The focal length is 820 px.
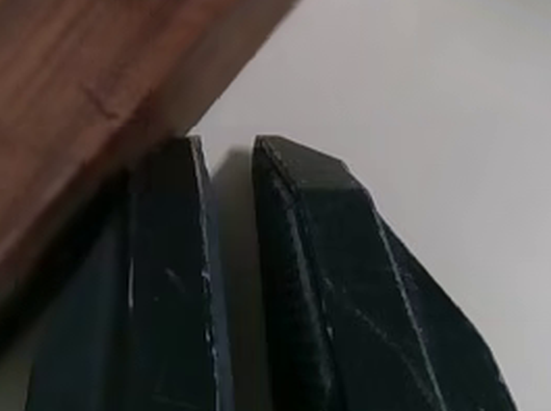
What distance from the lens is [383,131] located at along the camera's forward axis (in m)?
0.11

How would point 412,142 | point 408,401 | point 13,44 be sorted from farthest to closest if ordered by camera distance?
point 412,142 → point 13,44 → point 408,401

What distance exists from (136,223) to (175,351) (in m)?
0.02

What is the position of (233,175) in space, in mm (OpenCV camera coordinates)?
(-5, -4, 99)

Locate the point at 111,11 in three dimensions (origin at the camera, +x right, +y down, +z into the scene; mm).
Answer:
(-18, -22, 90)

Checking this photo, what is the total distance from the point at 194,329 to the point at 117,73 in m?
0.03

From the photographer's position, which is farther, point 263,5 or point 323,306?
point 263,5

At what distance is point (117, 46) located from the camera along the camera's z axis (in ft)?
0.29

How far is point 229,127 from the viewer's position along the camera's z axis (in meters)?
0.10

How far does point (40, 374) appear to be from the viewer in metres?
0.06

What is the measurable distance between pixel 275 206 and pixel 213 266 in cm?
1.3

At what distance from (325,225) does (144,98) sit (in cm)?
2.4

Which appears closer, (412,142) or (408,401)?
(408,401)

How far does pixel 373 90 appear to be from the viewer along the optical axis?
11.1 cm

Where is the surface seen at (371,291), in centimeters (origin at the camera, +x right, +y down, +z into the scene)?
(0.8, 0.7, 7.0)

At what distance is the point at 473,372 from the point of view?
68mm

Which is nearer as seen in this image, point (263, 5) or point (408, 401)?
point (408, 401)

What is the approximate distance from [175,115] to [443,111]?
0.122 ft

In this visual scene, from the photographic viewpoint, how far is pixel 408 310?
70mm

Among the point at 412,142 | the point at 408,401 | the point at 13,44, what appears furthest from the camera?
the point at 412,142

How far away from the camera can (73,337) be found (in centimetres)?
6.5

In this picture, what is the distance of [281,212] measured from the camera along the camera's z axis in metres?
0.08
